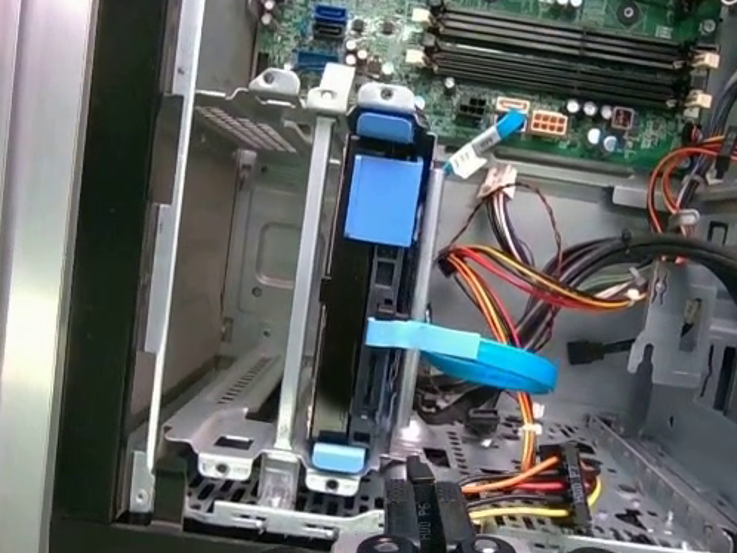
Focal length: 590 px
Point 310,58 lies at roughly 310 mm from the camera.
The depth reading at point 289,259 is 338 mm.
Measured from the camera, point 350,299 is 187 mm away.
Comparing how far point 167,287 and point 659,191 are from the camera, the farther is point 659,191.
